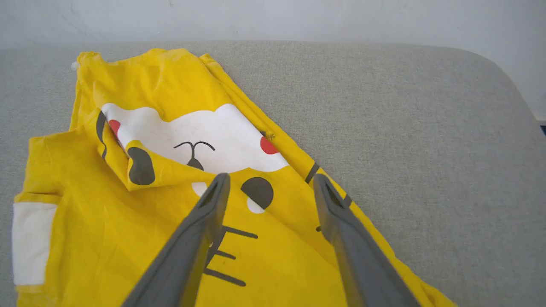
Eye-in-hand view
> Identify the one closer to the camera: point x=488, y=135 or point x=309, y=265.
Point x=309, y=265
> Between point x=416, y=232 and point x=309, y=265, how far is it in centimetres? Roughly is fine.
10 cm
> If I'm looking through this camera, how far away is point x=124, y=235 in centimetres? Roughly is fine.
17 cm
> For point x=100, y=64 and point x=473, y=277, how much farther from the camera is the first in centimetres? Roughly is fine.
10 cm
